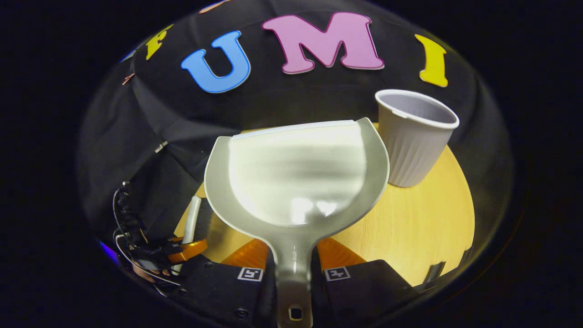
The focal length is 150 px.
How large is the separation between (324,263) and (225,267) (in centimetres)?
6.5

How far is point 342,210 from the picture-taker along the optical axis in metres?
0.142

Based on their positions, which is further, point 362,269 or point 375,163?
point 375,163

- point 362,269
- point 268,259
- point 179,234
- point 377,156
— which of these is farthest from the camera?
point 179,234

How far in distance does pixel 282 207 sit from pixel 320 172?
0.063m

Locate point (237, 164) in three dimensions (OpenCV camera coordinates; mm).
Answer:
(-74, -5, 191)

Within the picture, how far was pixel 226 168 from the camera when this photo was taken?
186 millimetres

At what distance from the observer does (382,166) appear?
0.413 feet

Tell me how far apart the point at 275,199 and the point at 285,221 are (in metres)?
0.031

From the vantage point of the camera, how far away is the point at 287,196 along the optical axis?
163 millimetres

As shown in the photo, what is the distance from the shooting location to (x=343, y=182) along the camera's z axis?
0.155m

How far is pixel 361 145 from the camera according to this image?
0.161 metres

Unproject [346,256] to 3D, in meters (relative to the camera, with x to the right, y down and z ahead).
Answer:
(0.040, 0.074, 0.083)

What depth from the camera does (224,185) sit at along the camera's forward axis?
0.171 m

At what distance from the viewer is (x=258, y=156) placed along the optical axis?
0.188m

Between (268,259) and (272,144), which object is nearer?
(268,259)

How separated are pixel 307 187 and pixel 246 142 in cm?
11.1

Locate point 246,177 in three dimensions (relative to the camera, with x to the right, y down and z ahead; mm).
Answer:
(-59, 15, 183)

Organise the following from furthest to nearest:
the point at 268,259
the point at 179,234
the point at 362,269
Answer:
the point at 179,234 > the point at 268,259 > the point at 362,269

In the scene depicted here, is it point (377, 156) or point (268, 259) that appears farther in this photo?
point (377, 156)

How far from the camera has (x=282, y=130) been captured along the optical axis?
18.7cm

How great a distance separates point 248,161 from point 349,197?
135 mm
